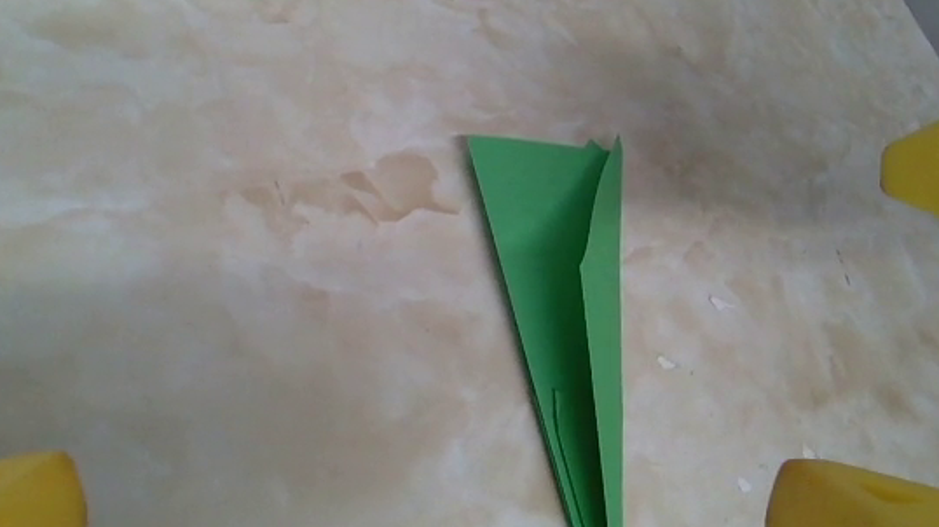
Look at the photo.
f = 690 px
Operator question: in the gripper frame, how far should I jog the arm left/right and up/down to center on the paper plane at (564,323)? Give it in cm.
Right: 5.1 cm; down: 6.6 cm.
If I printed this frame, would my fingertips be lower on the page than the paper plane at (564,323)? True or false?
True.
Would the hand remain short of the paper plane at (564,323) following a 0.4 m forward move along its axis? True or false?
False.
